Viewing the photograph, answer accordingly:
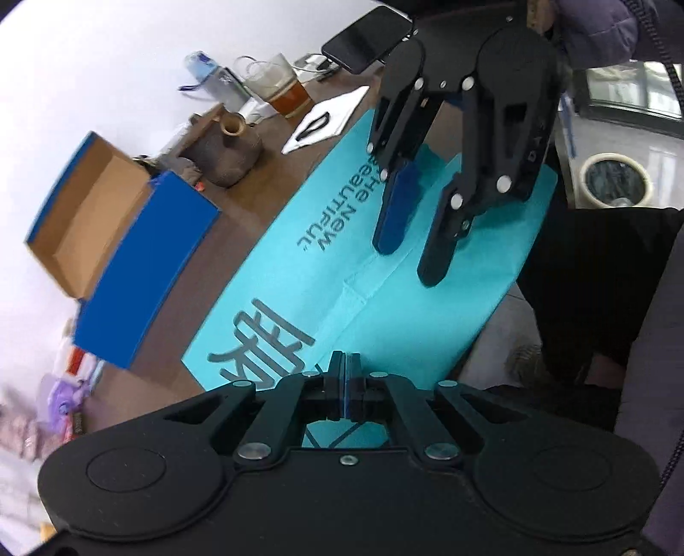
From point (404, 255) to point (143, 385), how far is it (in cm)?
34.0

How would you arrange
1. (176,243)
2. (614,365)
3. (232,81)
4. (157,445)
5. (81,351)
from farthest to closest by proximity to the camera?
(232,81) > (81,351) > (176,243) > (614,365) > (157,445)

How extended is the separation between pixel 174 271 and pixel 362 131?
32.2 centimetres

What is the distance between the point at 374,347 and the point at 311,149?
0.275m

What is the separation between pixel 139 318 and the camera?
1.215 ft

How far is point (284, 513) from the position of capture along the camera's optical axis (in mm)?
40

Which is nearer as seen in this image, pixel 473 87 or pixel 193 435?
pixel 193 435

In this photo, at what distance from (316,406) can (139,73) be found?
0.821 meters

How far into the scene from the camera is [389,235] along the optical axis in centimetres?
19.4

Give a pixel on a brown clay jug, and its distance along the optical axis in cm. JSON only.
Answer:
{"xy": [226, 145], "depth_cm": 40.3}

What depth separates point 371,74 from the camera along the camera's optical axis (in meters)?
0.397

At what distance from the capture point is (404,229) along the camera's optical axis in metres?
0.197

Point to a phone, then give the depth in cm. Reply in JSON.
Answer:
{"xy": [367, 38], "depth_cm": 35.5}

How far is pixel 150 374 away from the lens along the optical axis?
31.5cm

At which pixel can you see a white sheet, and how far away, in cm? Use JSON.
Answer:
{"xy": [324, 119], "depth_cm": 37.6}

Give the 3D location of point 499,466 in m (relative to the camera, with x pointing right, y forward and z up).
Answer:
(0.029, 0.048, -0.035)

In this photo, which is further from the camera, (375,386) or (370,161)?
(370,161)

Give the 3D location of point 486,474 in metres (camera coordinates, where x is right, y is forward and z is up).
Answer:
(0.026, 0.047, -0.035)

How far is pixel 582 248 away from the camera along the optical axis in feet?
0.950

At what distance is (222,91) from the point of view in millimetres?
638

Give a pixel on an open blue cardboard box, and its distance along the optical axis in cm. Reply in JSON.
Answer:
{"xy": [141, 265], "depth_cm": 35.9}

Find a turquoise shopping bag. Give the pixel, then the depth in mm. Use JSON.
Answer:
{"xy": [299, 273], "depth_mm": 202}
